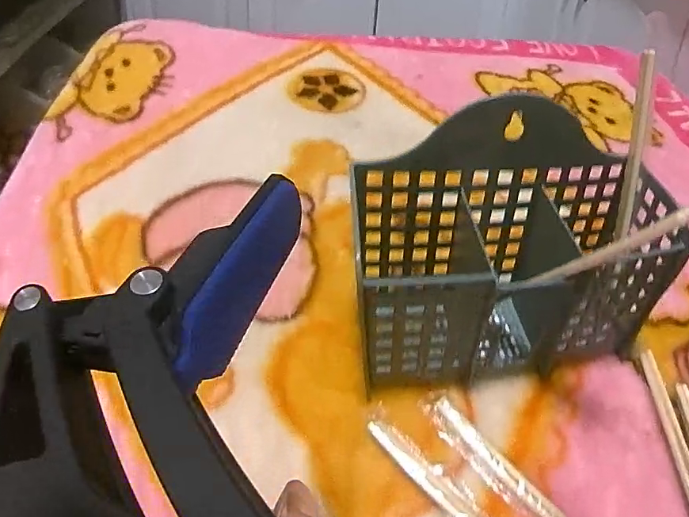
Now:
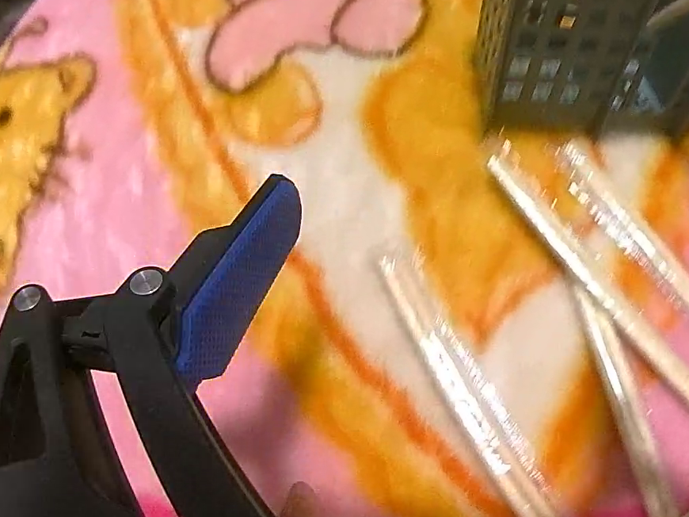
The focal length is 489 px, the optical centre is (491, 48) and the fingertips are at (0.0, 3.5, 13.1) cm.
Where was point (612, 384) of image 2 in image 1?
out of view
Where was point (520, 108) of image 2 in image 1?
[394, 376]
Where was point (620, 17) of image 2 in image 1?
[462, 320]
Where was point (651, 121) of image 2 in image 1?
[517, 368]
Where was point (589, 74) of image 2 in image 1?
[447, 353]
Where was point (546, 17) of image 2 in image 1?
[395, 329]
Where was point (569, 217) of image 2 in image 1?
[442, 460]
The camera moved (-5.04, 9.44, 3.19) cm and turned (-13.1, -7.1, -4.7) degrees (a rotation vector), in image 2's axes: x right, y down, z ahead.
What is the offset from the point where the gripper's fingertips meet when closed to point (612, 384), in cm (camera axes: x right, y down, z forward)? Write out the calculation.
Match in image 1: out of view, so can't triangulate
Depth: about 14.5 cm
Right of the camera: about 4.5 cm
Down from the camera: about 12.4 cm
Offset = (right, down, depth) - fingertips = (4.5, 12.4, 14.5) - (0.0, 3.5, 13.1) = (4.5, 8.9, 1.4) cm
Between the fingers? no
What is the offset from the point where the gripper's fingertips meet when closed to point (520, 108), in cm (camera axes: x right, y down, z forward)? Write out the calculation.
Match in image 1: (394, 376)
Lens distortion: too large to triangulate
Depth: about 23.3 cm
Right of the camera = (x - centre x) * depth / focal length = (520 - 491) * 23.3 / 489 = 1.4 cm
Down from the camera = (y - centre y) * depth / focal length = (108 - 48) * 23.3 / 489 = 2.9 cm
Offset = (right, down, depth) - fingertips = (1.4, 2.9, 23.3) - (0.0, 3.5, 13.1) = (1.4, -0.6, 10.2) cm
Between the fingers? no
